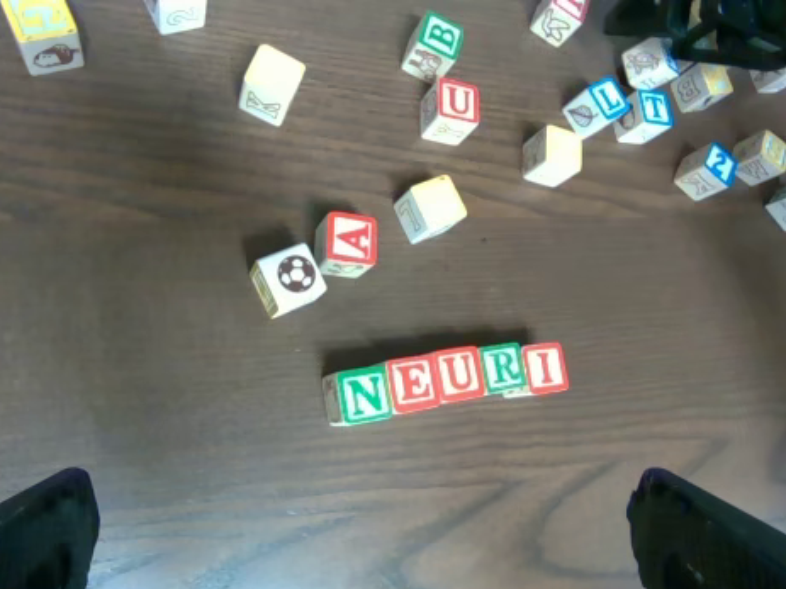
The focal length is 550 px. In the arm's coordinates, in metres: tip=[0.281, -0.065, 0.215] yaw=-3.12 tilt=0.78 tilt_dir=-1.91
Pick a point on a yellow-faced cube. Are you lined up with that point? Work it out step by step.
Yellow-faced cube: pixel (552, 146)
Where the gripper would land, going straight down: (218, 467)
Offset right in the image: about 0.209 m
Offset up in the image: about 0.218 m
Image right, in the arm's axes = (cos(yaw), sin(yaw)) = (cos(-3.12), sin(-3.12)) = (-1.000, -0.022)
Image up, in the arm's axes = (-sin(yaw), cos(yaw)) = (0.022, -1.000)
Move = offset right * image right + offset up * image up = 0.209 * (-1.000, -0.022) + 0.218 * (0.022, -1.000) = (-0.204, -0.223) m
New position = tip + move = (0.281, -0.065) + (-0.204, -0.223) = (0.077, -0.288) m
Length of the move = sqrt((-0.204)^2 + (-0.223)^2) = 0.302 m
Lined up (within 0.02 m)? 0.302 >= 0.02, so no
